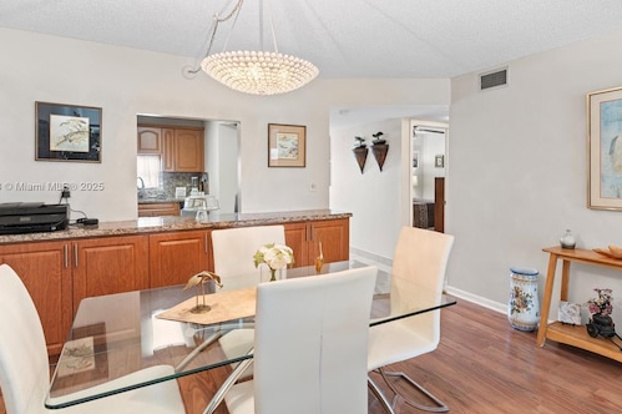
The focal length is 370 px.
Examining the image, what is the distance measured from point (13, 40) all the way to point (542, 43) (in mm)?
4045

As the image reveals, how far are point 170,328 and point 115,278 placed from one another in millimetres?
1415

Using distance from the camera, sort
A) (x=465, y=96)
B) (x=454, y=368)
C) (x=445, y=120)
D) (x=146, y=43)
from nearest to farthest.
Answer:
(x=454, y=368), (x=146, y=43), (x=465, y=96), (x=445, y=120)

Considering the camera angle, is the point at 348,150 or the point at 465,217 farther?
the point at 348,150

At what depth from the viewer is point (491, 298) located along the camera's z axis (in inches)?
143

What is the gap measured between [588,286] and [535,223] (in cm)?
64

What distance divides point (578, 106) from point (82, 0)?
3.62m

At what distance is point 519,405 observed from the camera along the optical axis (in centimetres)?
214

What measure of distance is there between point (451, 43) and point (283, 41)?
1354 mm

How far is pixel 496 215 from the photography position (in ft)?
11.6

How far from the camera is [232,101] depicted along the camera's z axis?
12.0 ft

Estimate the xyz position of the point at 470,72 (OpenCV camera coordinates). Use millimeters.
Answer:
(1665, -1397, 3681)

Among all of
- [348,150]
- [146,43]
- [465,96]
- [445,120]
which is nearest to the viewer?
[146,43]

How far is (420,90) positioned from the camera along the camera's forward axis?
399 cm

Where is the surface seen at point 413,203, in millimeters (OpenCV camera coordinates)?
(1511, -52, 5362)

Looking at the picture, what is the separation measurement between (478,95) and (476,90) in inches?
2.2

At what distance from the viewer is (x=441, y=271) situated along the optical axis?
209 centimetres

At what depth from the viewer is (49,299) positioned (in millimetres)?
2716

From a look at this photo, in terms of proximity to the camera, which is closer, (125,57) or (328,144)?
(125,57)

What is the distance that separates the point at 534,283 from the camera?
10.1 ft

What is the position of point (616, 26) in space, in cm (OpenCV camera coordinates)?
(222, -131, 246)

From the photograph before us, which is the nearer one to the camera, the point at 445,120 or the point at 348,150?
the point at 445,120

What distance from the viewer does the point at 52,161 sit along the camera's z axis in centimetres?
305
